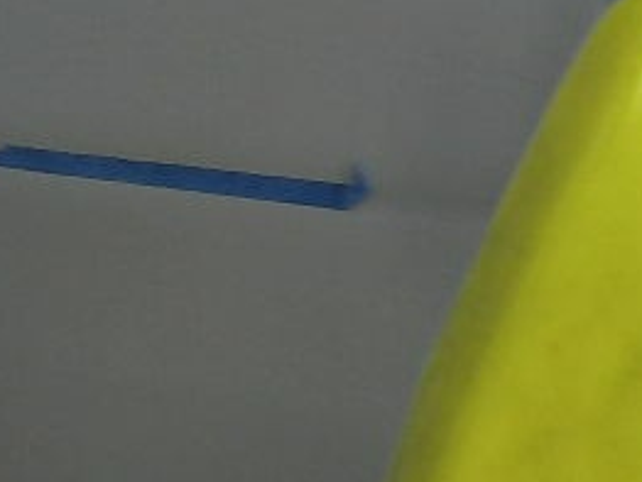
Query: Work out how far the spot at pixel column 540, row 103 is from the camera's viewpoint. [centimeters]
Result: 41.0 cm
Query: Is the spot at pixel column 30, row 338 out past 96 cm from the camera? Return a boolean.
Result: false
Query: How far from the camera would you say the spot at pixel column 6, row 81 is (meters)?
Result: 0.503 m
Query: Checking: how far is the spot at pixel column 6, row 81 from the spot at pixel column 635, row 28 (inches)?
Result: 16.2 in
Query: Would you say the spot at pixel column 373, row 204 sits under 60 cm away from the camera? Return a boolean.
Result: true
